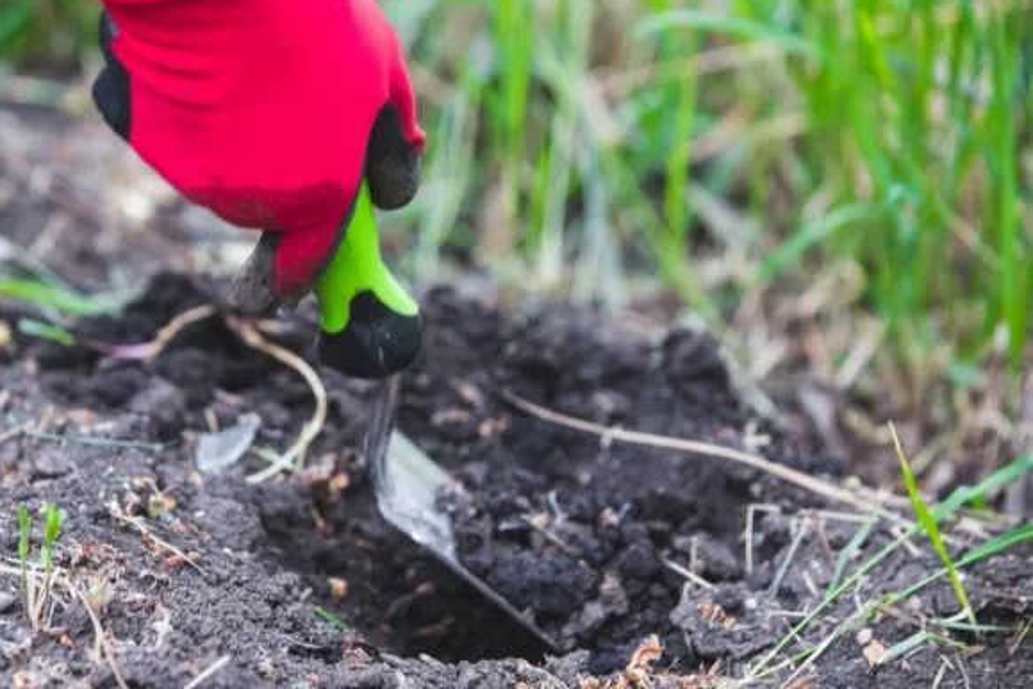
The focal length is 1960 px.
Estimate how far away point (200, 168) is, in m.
0.765
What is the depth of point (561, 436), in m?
0.989
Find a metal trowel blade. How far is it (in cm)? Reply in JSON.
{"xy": [420, 497], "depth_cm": 91.0}
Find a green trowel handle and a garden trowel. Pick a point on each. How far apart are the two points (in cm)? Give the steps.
Green trowel handle: pixel (366, 306), depth ≈ 83.2 cm
Garden trowel: pixel (382, 354), depth ≈ 83.8 cm
Difference across the image ≈ 2.2 cm
Depth difference = 83.8 - 83.2 = 0.6 cm
Straight-line distance = sqrt(difference across the image^2 + depth difference^2) = sqrt(2.2^2 + 0.6^2) = 2.3 cm
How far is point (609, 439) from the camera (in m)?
0.981
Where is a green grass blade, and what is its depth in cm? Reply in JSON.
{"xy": [932, 529], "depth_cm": 79.9}
